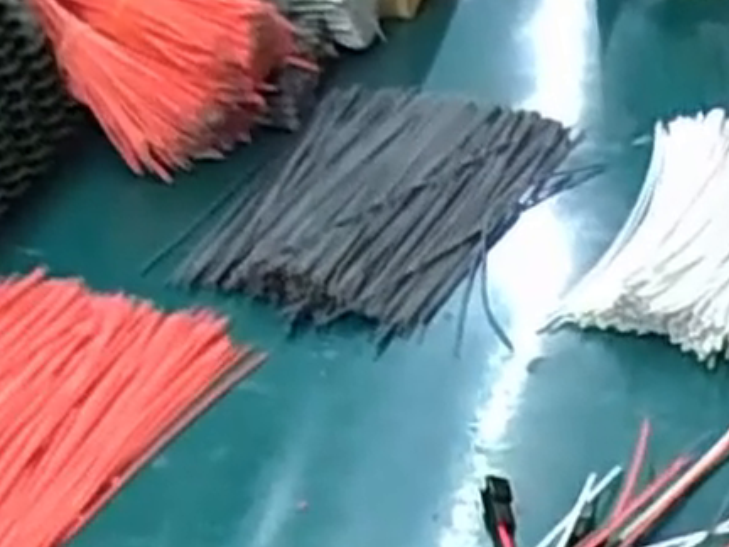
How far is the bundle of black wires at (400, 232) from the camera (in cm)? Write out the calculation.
Edges: (179, 280), (573, 137)
Actual size ≈ 16.9 cm
Apparent size = √((573 − 179)² + (280 − 137)²) = 419 px
Focal length ≈ 1280 px
Distance from the camera = focal length × actual size / apparent size = 1280 × 16.9 / 419 = 51.6 cm
